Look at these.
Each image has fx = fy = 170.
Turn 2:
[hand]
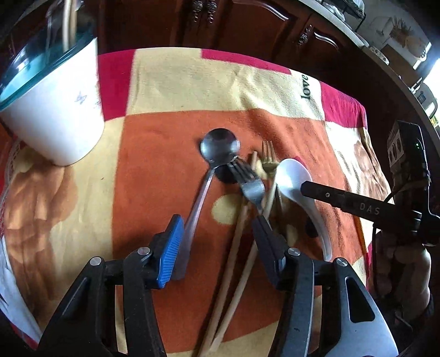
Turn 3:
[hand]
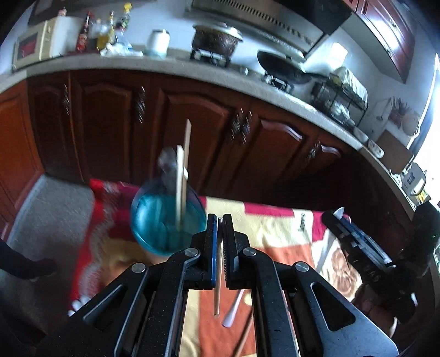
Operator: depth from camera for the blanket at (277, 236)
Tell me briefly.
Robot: About 42.3 cm from the camera.
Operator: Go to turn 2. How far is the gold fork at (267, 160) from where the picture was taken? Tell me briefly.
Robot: Around 20.3 cm.
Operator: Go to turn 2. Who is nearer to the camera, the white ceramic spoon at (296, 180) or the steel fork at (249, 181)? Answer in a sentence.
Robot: The steel fork is the nearer one.
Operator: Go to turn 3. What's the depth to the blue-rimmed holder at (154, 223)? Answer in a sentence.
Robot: It's about 27.8 cm away.
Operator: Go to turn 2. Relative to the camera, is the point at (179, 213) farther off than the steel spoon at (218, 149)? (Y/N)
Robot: N
